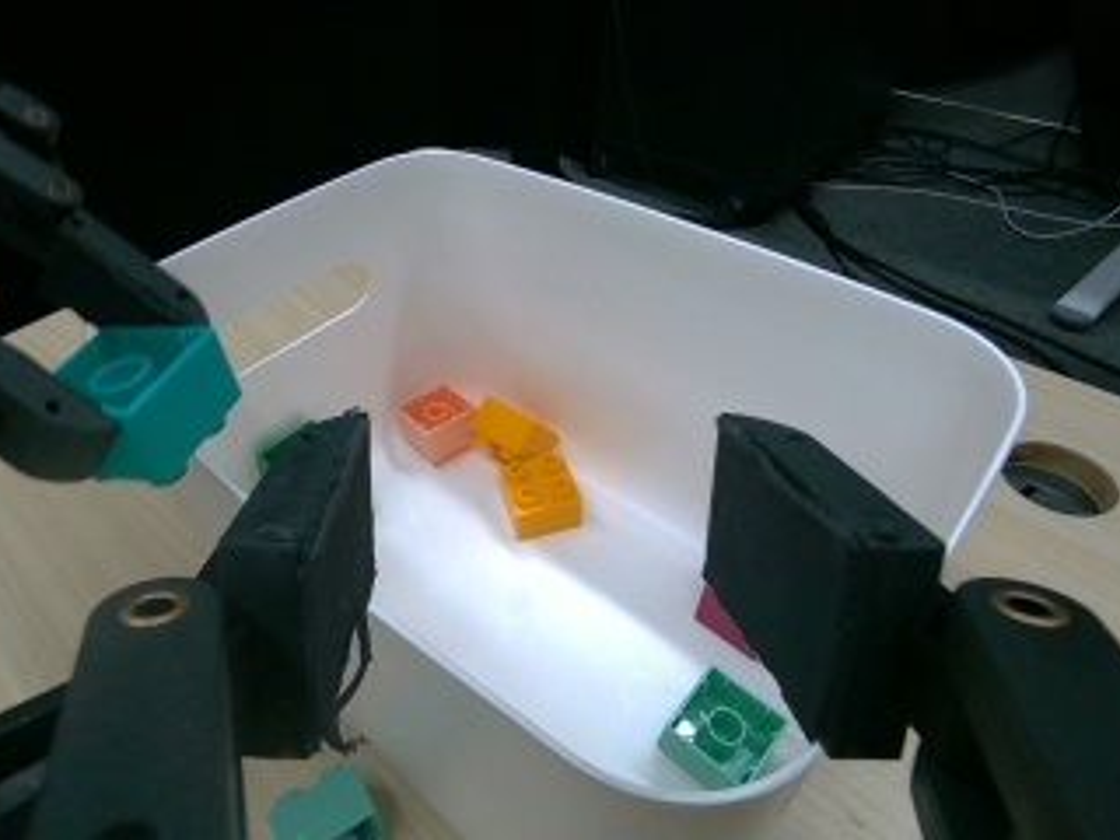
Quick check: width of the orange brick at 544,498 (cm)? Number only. 3.1
